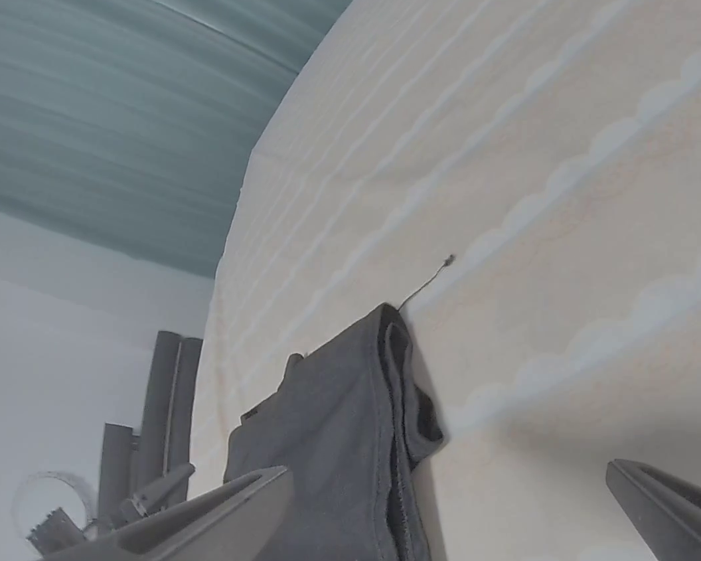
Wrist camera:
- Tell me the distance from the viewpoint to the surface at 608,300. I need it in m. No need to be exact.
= 0.10
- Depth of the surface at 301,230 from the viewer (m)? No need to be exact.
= 0.44
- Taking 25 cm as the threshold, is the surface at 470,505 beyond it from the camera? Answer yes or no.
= No
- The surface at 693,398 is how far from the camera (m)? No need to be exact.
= 0.07
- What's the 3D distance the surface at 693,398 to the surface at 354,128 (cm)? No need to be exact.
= 41
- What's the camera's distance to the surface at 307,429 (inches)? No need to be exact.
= 9
